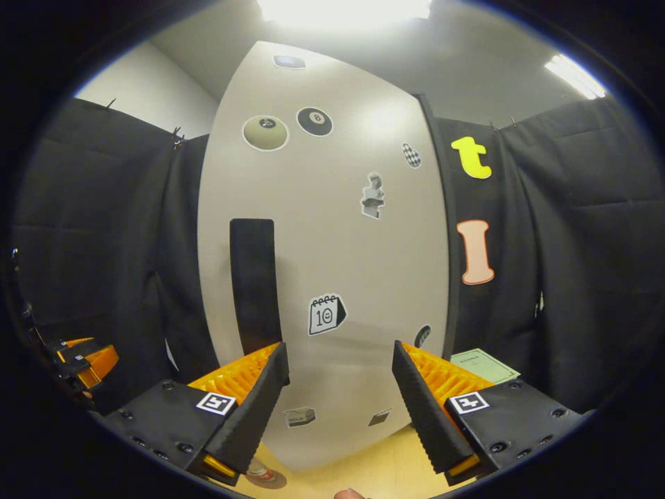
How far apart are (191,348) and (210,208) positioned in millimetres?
756

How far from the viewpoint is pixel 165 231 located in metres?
0.674

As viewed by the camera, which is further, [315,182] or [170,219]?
[170,219]

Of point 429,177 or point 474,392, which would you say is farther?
point 429,177

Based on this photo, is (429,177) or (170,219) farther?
(170,219)

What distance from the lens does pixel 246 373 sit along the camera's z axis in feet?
0.319

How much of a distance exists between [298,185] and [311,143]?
5.8cm

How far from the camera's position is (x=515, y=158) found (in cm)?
77.3

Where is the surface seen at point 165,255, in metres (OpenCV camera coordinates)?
(-0.629, 0.020, 0.661)

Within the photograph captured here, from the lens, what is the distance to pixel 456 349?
77.6 centimetres

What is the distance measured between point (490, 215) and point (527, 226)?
0.214 m

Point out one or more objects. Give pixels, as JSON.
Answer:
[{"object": "black ball sticker", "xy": [314, 121]}, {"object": "calendar sticker", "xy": [327, 314]}, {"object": "round coaster", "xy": [265, 481]}]

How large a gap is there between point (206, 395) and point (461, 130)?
52.88 inches

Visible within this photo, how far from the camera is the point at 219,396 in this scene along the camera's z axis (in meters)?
0.065

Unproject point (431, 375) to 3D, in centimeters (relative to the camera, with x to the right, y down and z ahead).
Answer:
(5.0, 7.3, 8.8)

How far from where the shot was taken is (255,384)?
0.085 metres

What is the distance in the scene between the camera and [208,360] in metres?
0.598

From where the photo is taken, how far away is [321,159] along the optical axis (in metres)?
0.205
